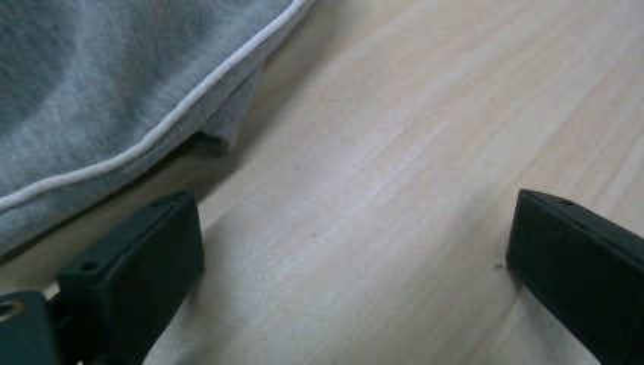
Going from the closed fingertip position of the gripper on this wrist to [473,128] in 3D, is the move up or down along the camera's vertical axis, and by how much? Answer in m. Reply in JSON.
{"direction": "up", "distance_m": 0.028}

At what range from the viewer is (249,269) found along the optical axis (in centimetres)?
9.9

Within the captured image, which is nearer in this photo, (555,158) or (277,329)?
(277,329)

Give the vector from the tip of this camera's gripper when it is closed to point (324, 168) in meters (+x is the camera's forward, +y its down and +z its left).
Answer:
(0.001, -0.013, 0.009)

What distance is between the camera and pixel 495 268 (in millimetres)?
100

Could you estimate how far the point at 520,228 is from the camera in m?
0.083

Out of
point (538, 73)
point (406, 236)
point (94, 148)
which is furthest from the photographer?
point (538, 73)

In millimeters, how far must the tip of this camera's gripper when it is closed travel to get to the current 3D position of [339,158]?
17

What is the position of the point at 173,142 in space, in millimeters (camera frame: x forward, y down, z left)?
(96, -12, 43)

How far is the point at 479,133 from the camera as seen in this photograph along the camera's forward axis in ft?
0.402

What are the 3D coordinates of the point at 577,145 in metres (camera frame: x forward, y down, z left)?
(0.121, -0.014, -0.094)

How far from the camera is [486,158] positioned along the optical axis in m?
0.118

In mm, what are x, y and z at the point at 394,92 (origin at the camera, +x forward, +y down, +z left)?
(131, -36, -29)

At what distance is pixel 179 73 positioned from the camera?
0.315 feet

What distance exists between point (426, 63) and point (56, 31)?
0.407 feet

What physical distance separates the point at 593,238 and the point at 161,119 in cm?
10.5

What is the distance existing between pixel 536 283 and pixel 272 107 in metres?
0.101

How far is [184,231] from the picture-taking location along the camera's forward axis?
78 mm

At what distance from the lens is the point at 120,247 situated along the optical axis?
61mm

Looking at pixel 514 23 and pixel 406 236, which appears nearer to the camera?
pixel 406 236

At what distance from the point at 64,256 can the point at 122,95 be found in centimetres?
5.4

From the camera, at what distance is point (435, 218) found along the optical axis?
10.7cm

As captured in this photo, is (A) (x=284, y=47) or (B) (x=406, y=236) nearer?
(B) (x=406, y=236)

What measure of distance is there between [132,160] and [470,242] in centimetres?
10.2

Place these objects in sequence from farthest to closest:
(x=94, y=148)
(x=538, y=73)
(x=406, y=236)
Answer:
(x=538, y=73), (x=406, y=236), (x=94, y=148)

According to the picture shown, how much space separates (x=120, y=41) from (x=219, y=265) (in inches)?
2.61

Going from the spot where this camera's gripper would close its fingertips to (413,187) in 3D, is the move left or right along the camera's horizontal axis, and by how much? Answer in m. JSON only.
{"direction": "right", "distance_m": 0.022}
